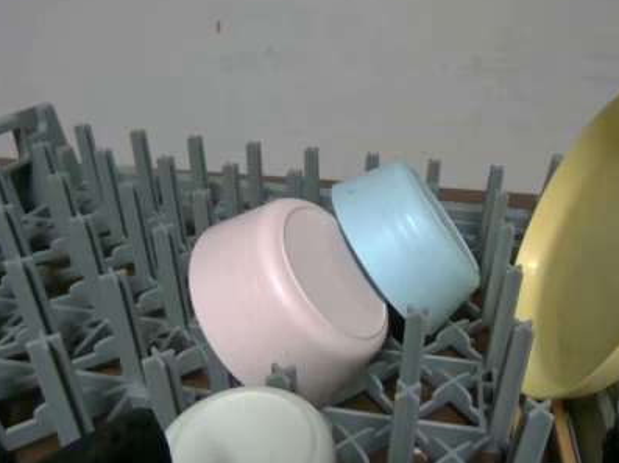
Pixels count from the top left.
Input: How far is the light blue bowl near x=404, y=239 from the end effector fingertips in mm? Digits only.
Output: 198
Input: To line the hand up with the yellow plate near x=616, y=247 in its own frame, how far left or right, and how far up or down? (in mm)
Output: right 132 and down 49
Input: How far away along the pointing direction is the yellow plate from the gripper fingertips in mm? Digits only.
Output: 193
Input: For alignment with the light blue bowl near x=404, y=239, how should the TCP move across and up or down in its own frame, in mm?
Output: right 11 and down 45
